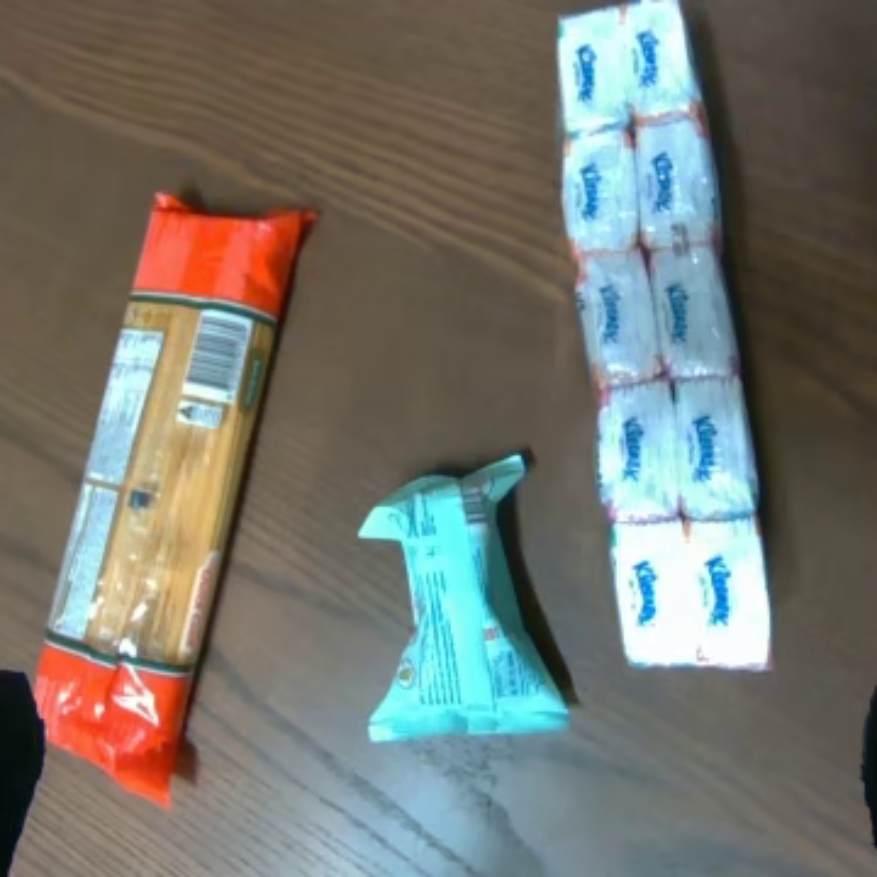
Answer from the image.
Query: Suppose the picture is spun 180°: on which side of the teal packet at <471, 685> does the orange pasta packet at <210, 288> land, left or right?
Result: Right.
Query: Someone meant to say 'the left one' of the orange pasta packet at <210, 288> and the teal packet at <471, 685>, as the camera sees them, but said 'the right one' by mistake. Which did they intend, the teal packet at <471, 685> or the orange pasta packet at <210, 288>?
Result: The orange pasta packet.
